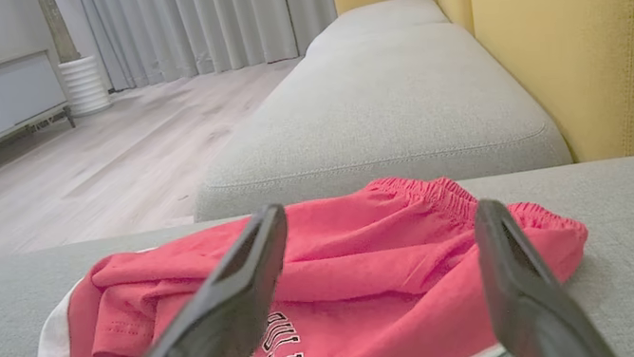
### If I drew a straight line from the surface at (352, 307) to the surface at (41, 238), how long would it be? Tell me briefly.
Looks like 1.59 m.

### Would the surface at (3, 87) be more than 1 m from the camera in this shot? (yes/no)
yes

### Depth estimate for the surface at (41, 238), please. Tell me briefly.
About 1.59 m.

### How far is the surface at (88, 119) from where the picture was taken? Tell me briefly.
The surface at (88, 119) sits about 3.29 m away.

### For this image, determine the depth of the surface at (215, 27). Tell me briefly.
The camera is 3.87 m from the surface at (215, 27).

